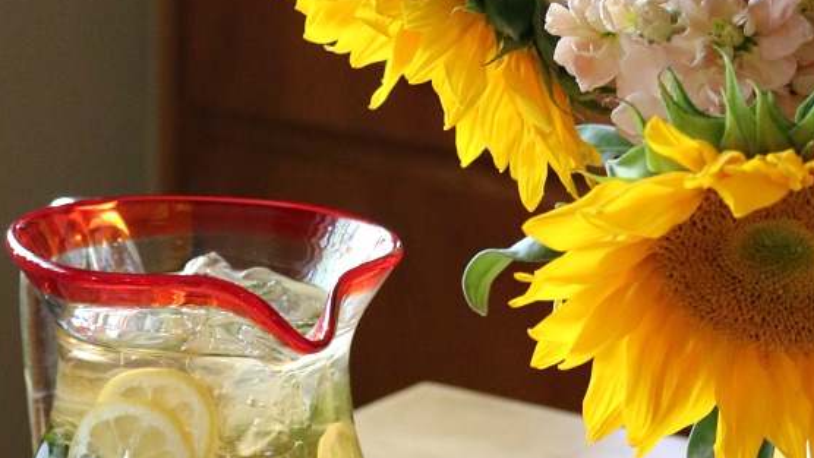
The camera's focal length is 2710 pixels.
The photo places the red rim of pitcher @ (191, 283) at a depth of 97 centimetres.
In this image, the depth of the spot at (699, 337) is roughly 95 centimetres.
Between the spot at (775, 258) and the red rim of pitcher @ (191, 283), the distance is 21 centimetres.
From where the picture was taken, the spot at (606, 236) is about 90 centimetres away.
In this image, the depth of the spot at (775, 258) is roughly 94 centimetres.
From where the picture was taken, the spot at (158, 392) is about 100 centimetres away.
